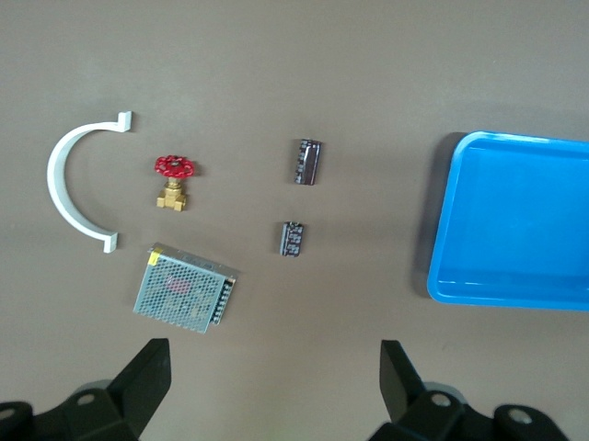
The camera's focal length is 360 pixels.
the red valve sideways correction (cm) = left by 15.6
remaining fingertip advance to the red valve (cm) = 32.0
